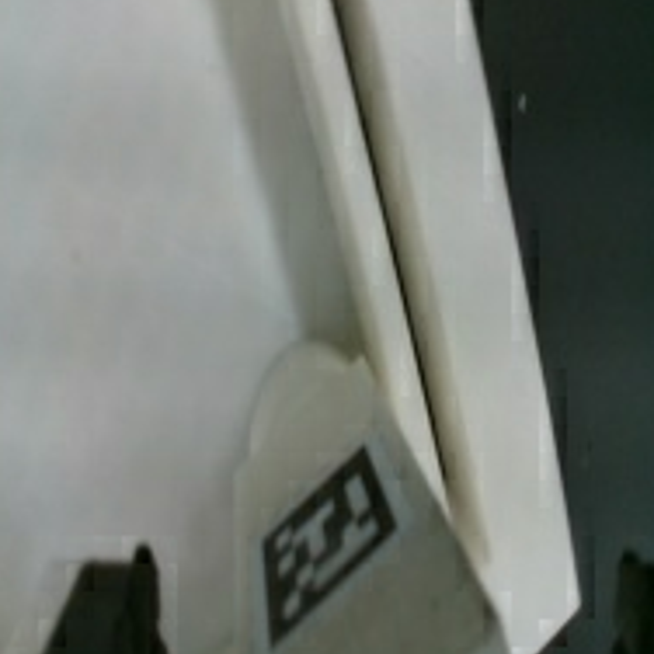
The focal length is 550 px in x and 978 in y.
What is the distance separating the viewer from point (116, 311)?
134 mm

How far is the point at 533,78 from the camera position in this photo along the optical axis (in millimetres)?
146

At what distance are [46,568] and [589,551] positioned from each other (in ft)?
0.50

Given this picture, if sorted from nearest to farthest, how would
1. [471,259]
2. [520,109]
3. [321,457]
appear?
[321,457] → [471,259] → [520,109]

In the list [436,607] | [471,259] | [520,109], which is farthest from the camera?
[520,109]

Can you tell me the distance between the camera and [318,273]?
140 mm

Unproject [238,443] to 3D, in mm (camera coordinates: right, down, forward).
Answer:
(-23, 17, 143)

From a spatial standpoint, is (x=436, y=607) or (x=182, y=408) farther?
(x=182, y=408)

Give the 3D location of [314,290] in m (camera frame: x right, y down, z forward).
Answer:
(-0.003, -0.005, 0.141)

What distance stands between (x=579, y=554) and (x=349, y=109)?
0.11 metres

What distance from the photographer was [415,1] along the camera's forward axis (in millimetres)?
111

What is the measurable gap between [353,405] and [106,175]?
2.64 inches

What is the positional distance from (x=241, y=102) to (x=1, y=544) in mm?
83

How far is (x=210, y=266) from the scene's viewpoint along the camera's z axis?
0.14 metres

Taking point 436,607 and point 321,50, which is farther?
point 321,50

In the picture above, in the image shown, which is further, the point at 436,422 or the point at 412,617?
the point at 436,422

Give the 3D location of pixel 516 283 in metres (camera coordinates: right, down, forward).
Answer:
(0.043, -0.005, 0.122)

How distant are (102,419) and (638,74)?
152 millimetres

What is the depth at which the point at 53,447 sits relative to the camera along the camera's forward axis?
13.5 cm

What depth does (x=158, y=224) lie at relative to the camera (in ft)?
0.43

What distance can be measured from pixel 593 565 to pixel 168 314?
134 mm

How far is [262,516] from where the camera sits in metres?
0.10

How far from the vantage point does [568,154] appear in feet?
0.49
